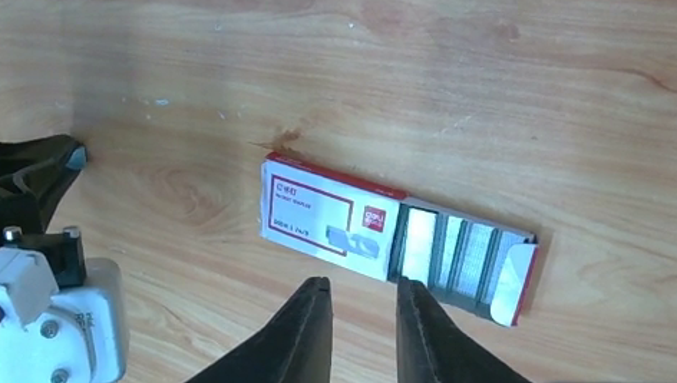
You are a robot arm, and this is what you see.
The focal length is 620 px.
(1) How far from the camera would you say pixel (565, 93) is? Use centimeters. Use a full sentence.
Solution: Along the camera's viewing axis, pixel (565, 93) is 21.7cm out.
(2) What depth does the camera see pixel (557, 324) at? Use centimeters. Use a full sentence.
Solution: From where the picture was taken, pixel (557, 324) is about 24.2cm away.
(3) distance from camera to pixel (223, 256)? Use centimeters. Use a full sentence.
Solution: Pixel (223, 256) lies at roughly 32.4cm from the camera.
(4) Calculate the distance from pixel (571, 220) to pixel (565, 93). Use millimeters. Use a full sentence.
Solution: In the real scene, pixel (571, 220) and pixel (565, 93) are separated by 47mm, point to point.
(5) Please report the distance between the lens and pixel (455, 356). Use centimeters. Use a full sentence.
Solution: Pixel (455, 356) sits 9.1cm from the camera.
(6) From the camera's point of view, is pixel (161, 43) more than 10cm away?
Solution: yes
